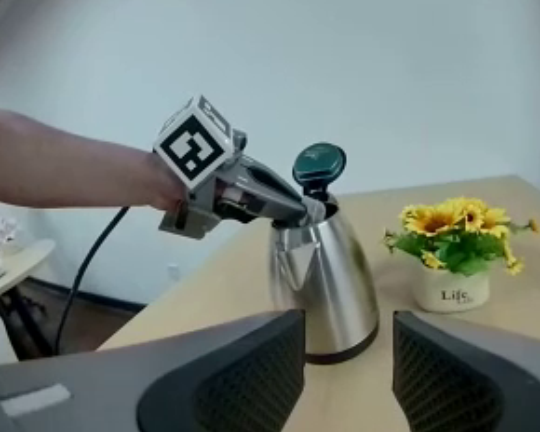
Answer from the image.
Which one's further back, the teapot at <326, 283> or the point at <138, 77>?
The point at <138, 77>.
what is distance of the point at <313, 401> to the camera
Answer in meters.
About 0.33 meters.
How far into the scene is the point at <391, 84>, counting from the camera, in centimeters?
About 87 centimeters.
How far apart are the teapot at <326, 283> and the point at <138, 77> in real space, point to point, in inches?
About 57 inches.
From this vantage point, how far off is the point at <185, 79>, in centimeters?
About 121 centimeters.
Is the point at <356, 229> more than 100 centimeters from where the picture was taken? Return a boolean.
False
